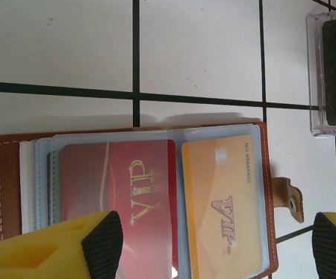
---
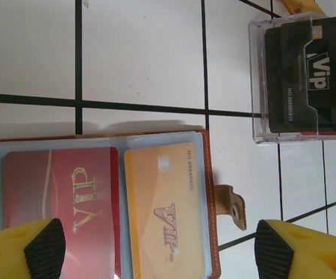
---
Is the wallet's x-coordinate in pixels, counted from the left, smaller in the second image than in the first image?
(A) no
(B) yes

(B) yes

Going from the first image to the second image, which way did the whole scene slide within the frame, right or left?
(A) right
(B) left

(B) left

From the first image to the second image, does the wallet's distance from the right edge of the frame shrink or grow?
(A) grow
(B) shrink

(A) grow

